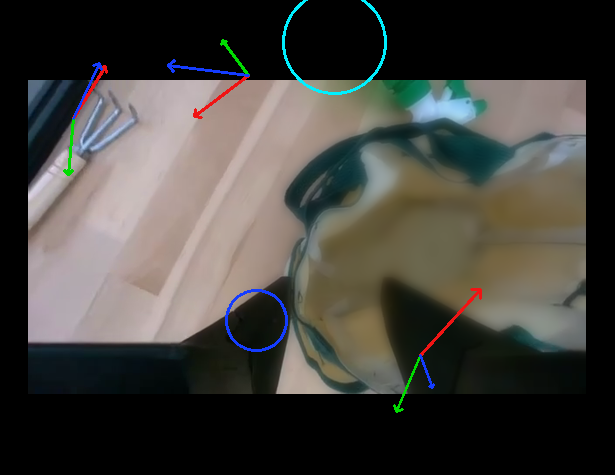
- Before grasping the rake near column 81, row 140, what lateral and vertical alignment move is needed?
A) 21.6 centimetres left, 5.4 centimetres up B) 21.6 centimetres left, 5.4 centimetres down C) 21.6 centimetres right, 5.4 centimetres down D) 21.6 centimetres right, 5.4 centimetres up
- A)
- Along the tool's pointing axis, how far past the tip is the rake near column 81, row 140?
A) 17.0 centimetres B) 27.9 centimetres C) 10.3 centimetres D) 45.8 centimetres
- A)
